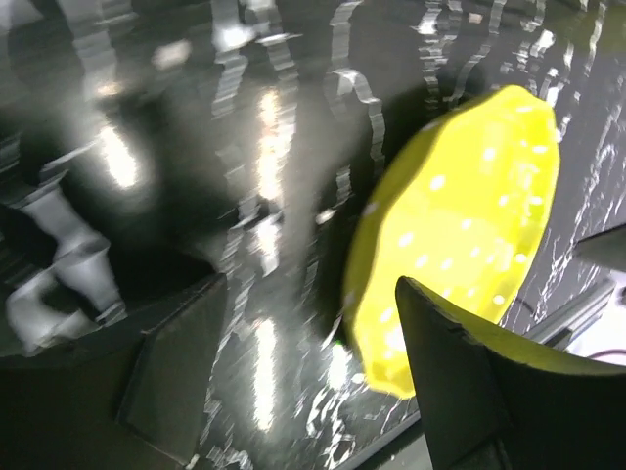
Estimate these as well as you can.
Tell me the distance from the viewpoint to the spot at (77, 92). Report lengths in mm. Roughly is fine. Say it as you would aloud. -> one hundred one millimetres
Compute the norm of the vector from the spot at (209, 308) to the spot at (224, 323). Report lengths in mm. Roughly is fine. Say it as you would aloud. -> twenty-eight millimetres
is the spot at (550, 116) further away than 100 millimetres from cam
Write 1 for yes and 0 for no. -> 1
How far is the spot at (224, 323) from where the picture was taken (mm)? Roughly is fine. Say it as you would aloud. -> one hundred sixty-one millimetres
